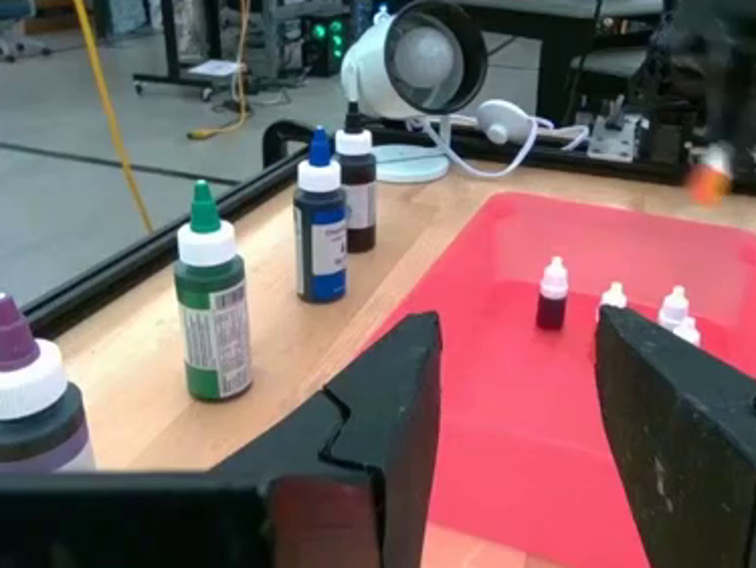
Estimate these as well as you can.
Bucketing x into two bins where bin 0 is the left half, which does the part of the red tray located at (530,494) fall in, column 1 or column 0?
column 1

Suppose a robot drags the green-capped bottle located at (211,265) a little to the left. Relative to the image, is that away from the centre or toward the centre?
away from the centre

